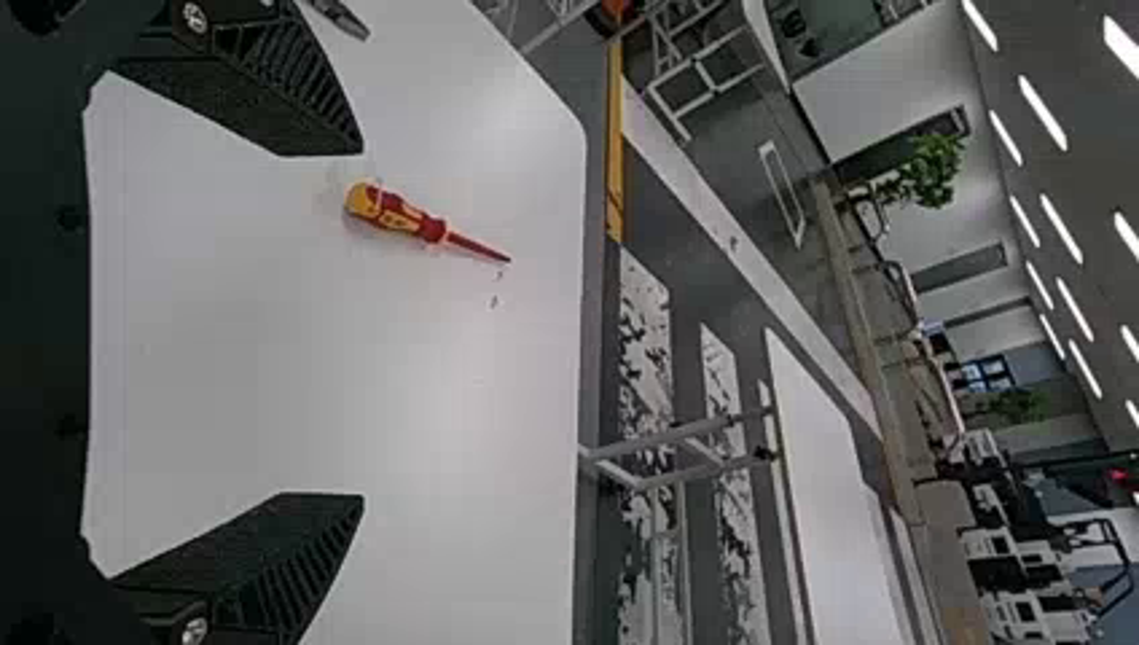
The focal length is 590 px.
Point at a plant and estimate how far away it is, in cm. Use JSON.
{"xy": [922, 181], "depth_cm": 766.1}
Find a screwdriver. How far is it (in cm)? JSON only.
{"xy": [374, 205], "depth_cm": 47.5}
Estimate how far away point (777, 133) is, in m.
7.154
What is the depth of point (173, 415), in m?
0.332
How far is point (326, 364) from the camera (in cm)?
42.3
